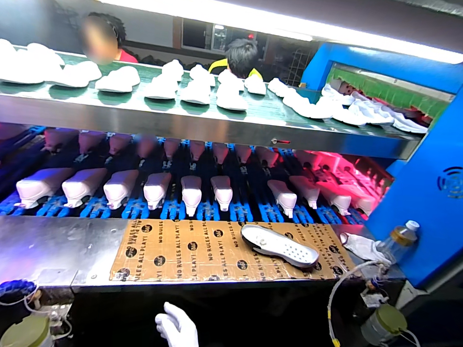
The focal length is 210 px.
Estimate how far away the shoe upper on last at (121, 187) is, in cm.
88.0
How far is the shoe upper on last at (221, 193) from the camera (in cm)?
97.1
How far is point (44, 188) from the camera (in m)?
0.790
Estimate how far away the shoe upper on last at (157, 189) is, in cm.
91.1
